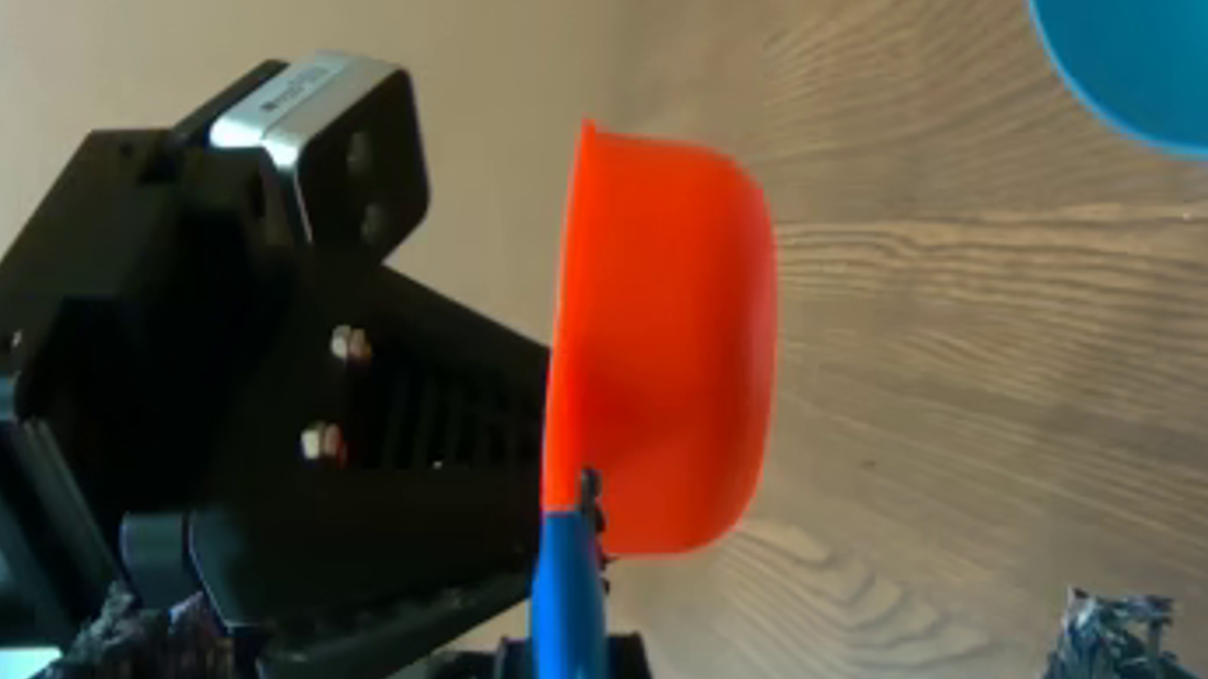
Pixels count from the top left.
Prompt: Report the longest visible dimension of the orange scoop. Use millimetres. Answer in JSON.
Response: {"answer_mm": 55}

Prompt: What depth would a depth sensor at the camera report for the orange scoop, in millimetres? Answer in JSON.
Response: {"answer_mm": 142}

